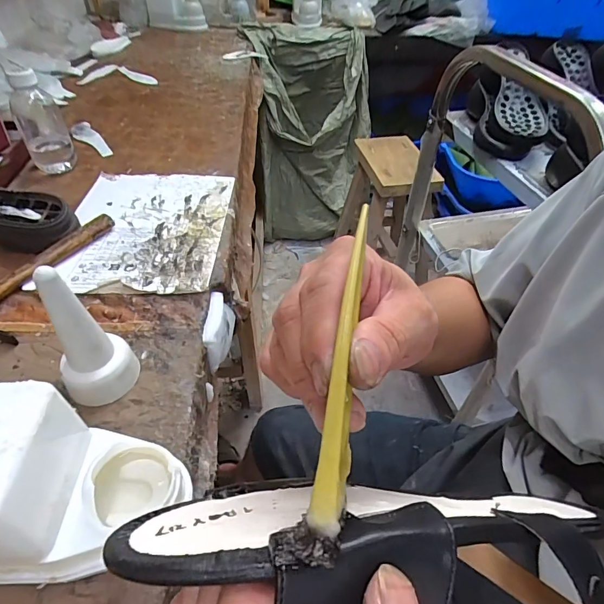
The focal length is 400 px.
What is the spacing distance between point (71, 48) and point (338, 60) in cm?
83.3

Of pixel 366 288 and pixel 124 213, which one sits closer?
pixel 366 288

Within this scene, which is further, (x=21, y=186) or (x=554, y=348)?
(x=21, y=186)

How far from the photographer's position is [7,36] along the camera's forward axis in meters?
1.065

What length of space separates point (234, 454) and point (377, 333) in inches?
37.71

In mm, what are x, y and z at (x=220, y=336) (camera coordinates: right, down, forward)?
(-101, 43, 501)

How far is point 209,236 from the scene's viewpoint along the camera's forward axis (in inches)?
23.33

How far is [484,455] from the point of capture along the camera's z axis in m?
0.418

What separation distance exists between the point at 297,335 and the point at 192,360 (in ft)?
1.032

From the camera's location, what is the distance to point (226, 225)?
0.617m

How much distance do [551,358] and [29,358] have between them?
0.500 meters

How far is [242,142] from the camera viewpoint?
2.780ft

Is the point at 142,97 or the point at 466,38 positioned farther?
the point at 466,38

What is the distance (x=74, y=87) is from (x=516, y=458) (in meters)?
1.217

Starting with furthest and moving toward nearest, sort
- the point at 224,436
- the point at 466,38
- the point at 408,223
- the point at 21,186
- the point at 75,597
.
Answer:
the point at 466,38
the point at 224,436
the point at 408,223
the point at 21,186
the point at 75,597

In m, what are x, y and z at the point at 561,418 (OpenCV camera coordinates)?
(0.167, 0.075, 0.260)

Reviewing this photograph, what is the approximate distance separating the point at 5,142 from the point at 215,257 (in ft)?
1.695

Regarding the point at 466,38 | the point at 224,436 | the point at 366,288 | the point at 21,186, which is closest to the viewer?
the point at 366,288

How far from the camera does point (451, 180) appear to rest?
131.6 cm

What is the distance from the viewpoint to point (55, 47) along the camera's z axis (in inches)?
46.39

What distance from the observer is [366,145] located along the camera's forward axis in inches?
50.85

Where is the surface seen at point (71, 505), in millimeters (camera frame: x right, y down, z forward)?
(-171, 151, 300)

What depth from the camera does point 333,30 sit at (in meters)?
1.327
